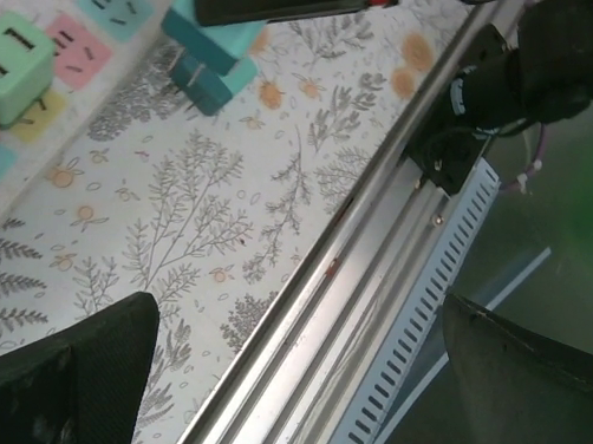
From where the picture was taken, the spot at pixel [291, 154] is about thirty-seven centimetres away.
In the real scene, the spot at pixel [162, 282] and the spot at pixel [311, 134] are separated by seventeen centimetres, point to point.
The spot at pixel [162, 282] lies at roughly thirty centimetres from the camera.
